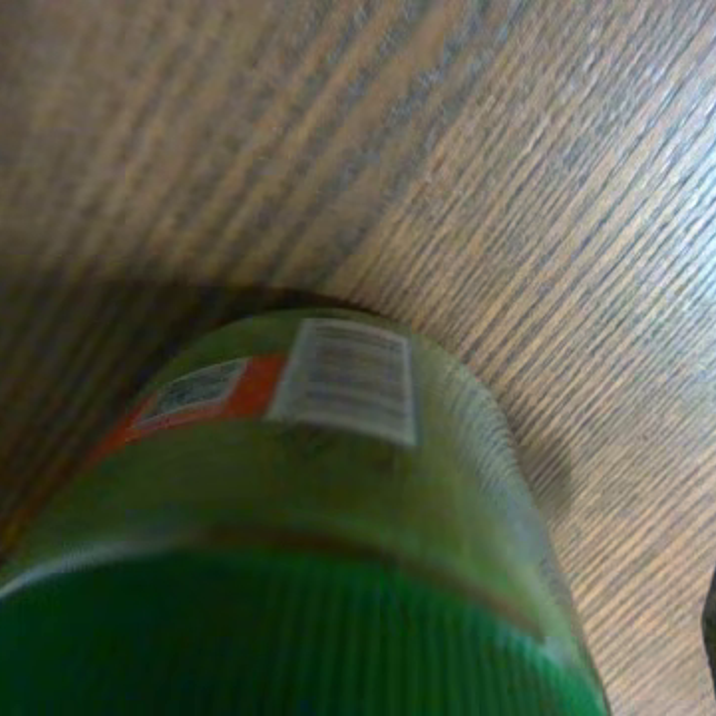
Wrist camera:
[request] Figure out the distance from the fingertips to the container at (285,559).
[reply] 5.3 centimetres.
